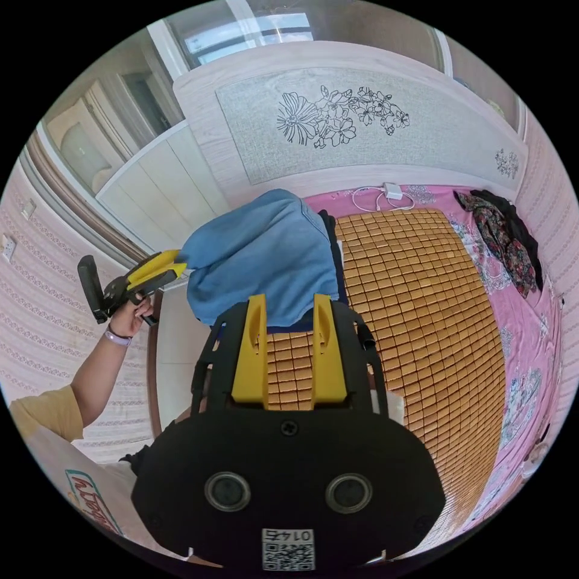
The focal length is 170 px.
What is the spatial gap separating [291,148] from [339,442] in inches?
28.86

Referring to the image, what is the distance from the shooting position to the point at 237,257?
316 mm

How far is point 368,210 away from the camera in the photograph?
62.1 cm

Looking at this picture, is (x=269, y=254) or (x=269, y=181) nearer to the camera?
(x=269, y=254)

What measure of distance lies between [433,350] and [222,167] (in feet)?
3.205

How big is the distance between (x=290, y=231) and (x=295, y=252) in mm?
40

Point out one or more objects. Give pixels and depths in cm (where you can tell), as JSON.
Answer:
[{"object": "jeans", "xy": [263, 256], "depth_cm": 30.8}, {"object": "woven bamboo mat", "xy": [422, 313], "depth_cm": 43.4}, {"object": "wide bed", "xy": [531, 362]}, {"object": "dark patterned garment", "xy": [507, 234]}, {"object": "pale wooden headboard", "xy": [362, 126]}]

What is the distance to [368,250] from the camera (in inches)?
21.55

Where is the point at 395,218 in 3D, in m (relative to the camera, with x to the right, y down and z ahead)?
(0.442, -0.319, 0.579)

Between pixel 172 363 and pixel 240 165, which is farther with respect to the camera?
pixel 172 363

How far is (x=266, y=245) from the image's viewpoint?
0.995 feet

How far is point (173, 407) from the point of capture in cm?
106.8

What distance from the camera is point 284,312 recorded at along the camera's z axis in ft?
0.976

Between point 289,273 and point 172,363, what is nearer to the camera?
point 289,273

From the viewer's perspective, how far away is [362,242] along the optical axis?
0.566m

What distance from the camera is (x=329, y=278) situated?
0.289m

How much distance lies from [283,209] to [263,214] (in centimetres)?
4.3

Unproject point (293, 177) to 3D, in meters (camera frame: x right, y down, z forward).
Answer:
(0.015, -0.483, 0.592)
